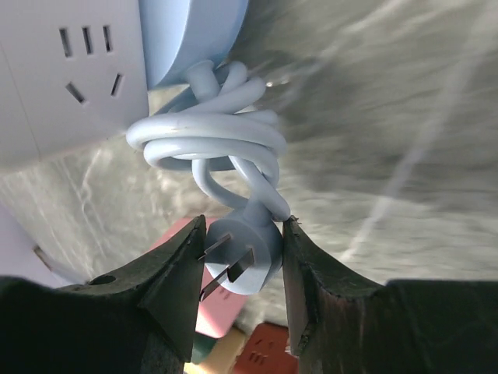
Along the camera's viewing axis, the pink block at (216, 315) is 20.4 cm out.
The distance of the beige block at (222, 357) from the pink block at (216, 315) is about 14.8 cm.
